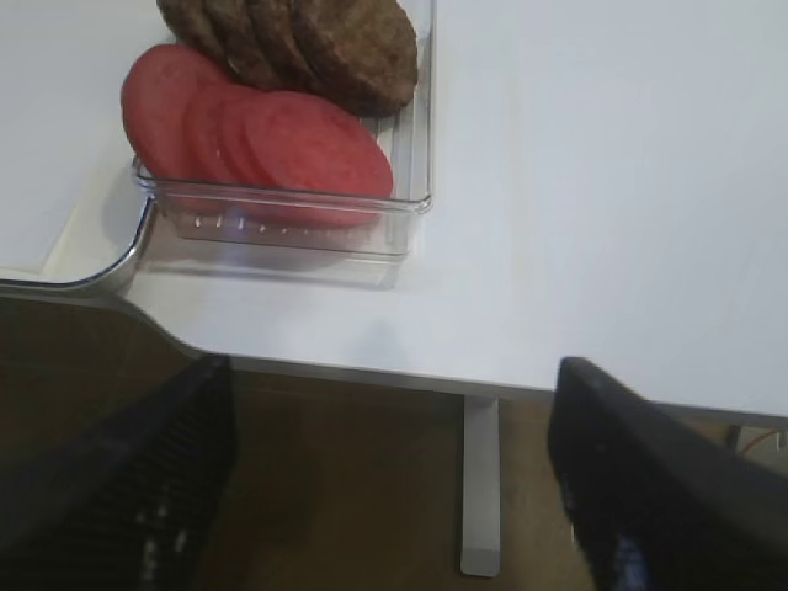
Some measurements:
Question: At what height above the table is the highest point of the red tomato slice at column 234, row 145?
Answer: 51 millimetres.

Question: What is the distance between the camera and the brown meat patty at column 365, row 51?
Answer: 334 millimetres.

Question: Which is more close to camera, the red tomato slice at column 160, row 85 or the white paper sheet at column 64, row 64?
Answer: The red tomato slice.

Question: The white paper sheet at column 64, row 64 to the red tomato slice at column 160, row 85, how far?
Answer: 129 millimetres.

